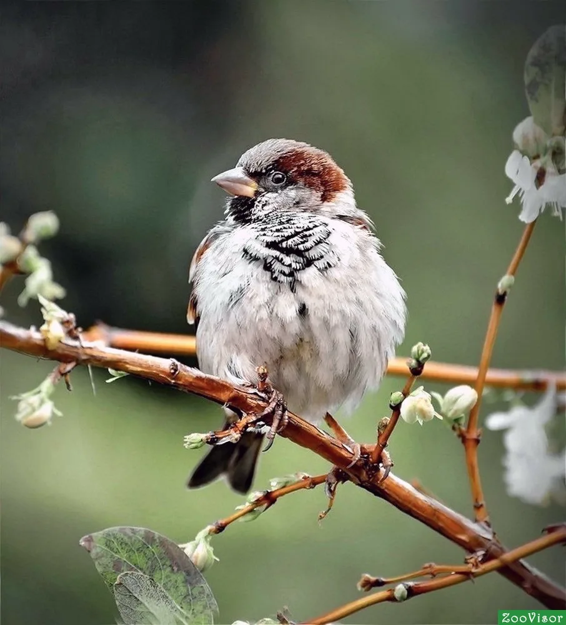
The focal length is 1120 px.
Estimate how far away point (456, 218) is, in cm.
36.9
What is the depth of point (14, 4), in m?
0.345
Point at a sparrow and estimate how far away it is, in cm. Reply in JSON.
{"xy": [292, 294], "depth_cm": 32.3}
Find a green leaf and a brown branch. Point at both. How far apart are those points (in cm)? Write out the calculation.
Green leaf: pixel (547, 80), depth ~ 34.8 cm
Brown branch: pixel (480, 383), depth ~ 31.8 cm
Difference across the image ~ 9.6 cm
Depth difference = 34.8 - 31.8 = 3.0 cm
Distance = sqrt(difference across the image**2 + depth difference**2) = sqrt(9.6**2 + 3.0**2) = 10.1 cm
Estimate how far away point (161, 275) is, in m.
0.353
